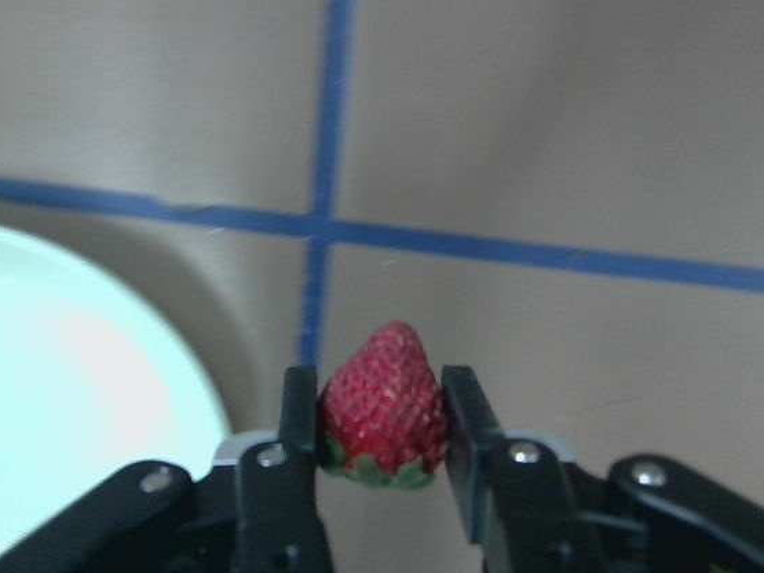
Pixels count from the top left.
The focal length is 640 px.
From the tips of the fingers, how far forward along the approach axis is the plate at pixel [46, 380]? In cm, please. 9.2 centimetres
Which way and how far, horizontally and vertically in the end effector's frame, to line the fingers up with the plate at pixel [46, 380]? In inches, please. 5.1 inches left / 1.3 inches down
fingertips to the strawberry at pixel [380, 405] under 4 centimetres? yes
